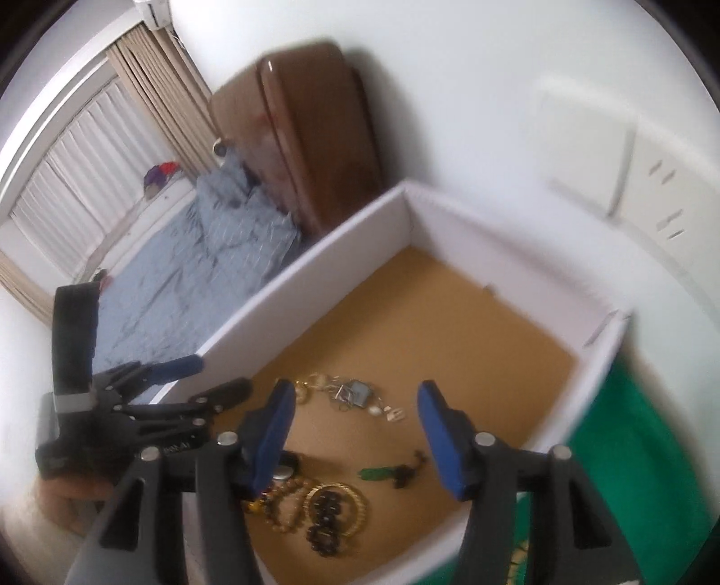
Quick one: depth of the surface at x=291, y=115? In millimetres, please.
Roughly 279 millimetres.
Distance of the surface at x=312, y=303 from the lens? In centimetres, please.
Roughly 35.6 centimetres.
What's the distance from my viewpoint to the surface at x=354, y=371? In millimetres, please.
Roughly 327 millimetres.
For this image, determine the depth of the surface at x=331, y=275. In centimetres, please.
Roughly 34.9 centimetres.
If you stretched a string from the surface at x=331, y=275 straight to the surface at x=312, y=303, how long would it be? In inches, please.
Roughly 1.7 inches.
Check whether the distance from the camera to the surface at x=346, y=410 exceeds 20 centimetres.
Yes.
